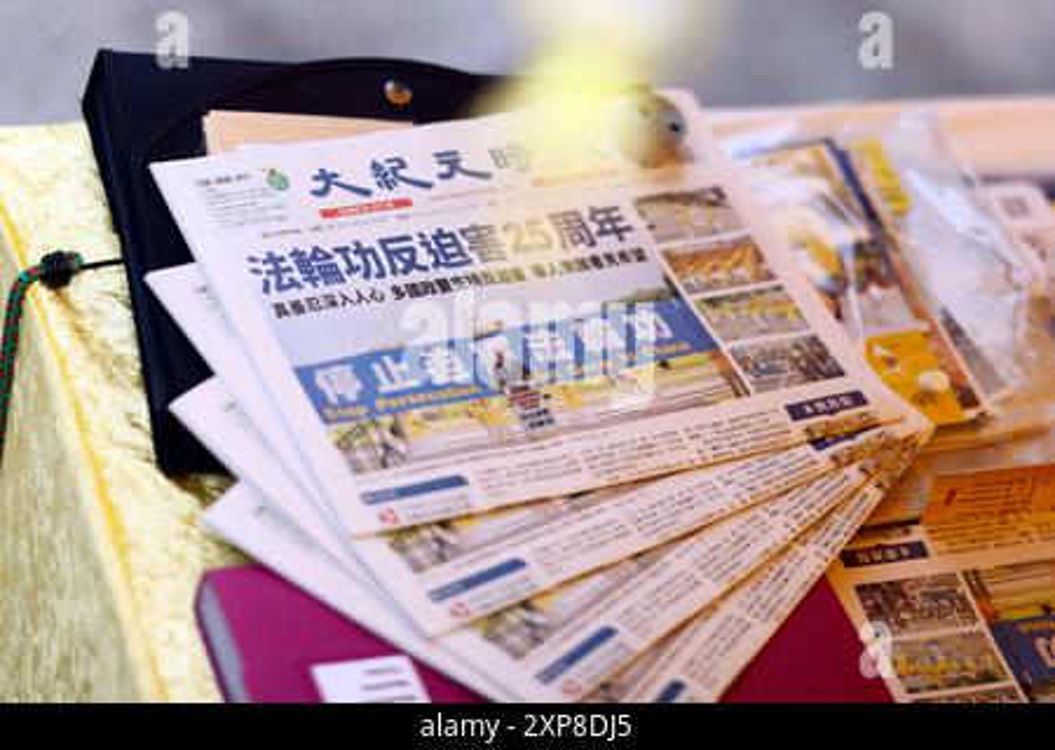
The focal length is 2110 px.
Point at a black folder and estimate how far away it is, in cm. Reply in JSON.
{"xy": [174, 130], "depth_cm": 130.9}
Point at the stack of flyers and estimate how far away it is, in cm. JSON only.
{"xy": [528, 394], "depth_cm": 122.7}
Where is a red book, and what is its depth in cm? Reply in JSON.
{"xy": [312, 636], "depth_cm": 110.4}
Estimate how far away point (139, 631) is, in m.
1.099
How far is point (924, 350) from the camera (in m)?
1.411
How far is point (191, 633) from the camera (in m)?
1.107
